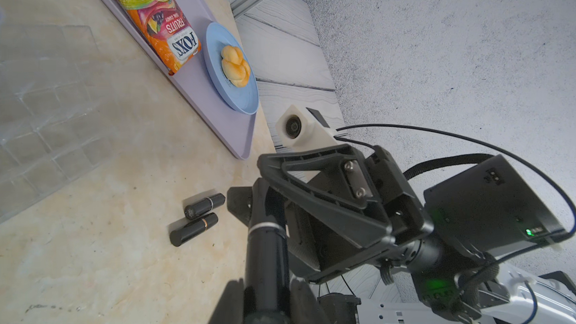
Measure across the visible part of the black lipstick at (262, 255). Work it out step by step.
Actual size ~ 1.9 cm
Edge pixels: (246, 255), (288, 257)
Apparent size = sqrt((288 - 246)**2 + (257 - 255)**2) = 42 px
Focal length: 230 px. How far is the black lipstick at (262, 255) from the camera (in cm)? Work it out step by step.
Distance from the camera = focal length * actual size / apparent size = 230 * 1.9 / 42 = 10.4 cm
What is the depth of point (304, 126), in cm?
20.0
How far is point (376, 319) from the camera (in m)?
0.38
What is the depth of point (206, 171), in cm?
38.3
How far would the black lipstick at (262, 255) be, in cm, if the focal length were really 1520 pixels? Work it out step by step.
Distance from the camera = focal length * actual size / apparent size = 1520 * 1.9 / 42 = 68.8 cm
